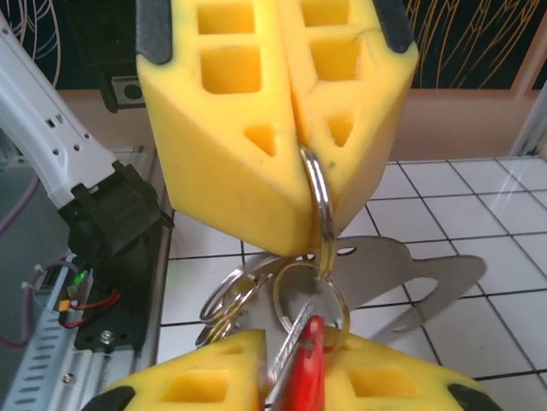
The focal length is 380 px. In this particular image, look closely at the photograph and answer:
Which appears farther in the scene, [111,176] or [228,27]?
[111,176]

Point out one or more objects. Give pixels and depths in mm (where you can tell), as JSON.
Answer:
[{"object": "key", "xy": [301, 387], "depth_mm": 75}, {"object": "small silver ring", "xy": [312, 290]}]

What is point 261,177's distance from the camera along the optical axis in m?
0.058

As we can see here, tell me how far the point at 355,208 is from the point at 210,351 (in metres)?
0.042

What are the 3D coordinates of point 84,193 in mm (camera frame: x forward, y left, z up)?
(354, 178, 12)

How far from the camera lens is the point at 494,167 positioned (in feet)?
2.292

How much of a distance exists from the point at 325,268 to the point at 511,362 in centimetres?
44.7

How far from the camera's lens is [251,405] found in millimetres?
61

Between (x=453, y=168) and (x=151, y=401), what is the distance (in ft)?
2.401

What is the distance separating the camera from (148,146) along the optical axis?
0.708 meters

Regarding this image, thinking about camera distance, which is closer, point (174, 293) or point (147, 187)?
point (147, 187)

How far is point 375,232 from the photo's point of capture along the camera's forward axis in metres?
0.550

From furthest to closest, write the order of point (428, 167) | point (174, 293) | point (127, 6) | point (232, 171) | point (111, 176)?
point (428, 167) → point (174, 293) → point (111, 176) → point (127, 6) → point (232, 171)

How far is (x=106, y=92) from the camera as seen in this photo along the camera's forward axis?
12.6 centimetres

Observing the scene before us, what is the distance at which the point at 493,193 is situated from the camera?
63.5 cm

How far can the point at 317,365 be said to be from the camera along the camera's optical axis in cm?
7.2

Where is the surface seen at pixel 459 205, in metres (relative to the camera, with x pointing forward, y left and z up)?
(0.606, -0.305, 0.000)

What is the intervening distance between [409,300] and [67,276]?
16.82 inches
